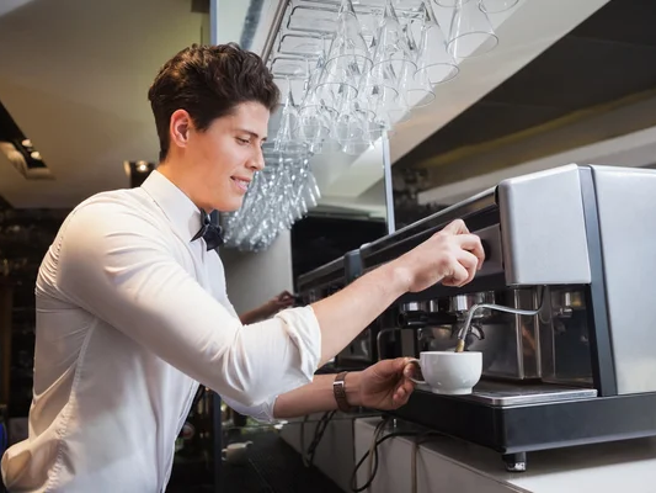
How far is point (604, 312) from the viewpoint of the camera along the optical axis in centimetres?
90

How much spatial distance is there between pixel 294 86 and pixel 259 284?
0.84m

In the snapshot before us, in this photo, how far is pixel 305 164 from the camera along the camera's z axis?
6.36 ft

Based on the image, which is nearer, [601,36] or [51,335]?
[51,335]

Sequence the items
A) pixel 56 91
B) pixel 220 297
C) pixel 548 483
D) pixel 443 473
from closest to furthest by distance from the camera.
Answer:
pixel 548 483
pixel 443 473
pixel 220 297
pixel 56 91

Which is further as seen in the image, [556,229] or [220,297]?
[220,297]

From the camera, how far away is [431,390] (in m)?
0.94

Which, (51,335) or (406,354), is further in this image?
(406,354)

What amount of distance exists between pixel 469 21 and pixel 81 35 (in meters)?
1.88

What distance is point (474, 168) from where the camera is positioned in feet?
11.1

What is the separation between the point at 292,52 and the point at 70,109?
2.19 meters

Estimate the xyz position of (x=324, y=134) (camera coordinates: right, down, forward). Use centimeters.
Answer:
(-1, -30, 159)

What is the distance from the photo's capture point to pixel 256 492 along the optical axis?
1.39 meters

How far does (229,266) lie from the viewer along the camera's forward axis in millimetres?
2065

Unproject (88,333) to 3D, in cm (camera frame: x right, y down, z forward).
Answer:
(-34, 12, 84)

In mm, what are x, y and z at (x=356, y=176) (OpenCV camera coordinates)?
(109, -269, 2288)

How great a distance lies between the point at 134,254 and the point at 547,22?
1949mm

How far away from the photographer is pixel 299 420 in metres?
1.81

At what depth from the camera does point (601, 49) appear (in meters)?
2.45

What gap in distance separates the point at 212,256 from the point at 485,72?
5.93ft

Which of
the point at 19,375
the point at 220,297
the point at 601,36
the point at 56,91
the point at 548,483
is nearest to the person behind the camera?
the point at 548,483

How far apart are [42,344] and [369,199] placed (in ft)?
5.07

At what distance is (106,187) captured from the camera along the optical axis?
4.89 m
